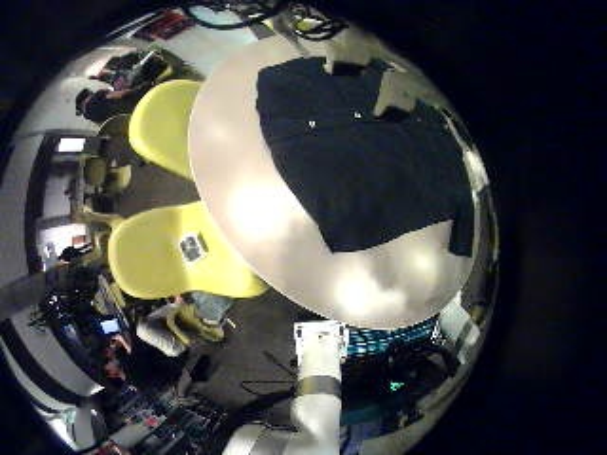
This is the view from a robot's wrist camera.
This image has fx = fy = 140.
Where in the image do you see the dark buttoned shirt, and how far from the camera (in mm)?
x=361, y=152, 154 millimetres
Give the depth of the spot at pixel x=217, y=224 relative to the camera. Reply in plain English.
Roughly 294 millimetres.
Taking depth into account, what's the distance between the round pale table seen at x=370, y=285 and the spot at pixel x=323, y=268? Reply in plain English.
Approximately 96 millimetres.
I want to know how far the spot at pixel x=367, y=264 is from the spot at pixel x=289, y=150. Reply in plain English.
Close to 231 millimetres.
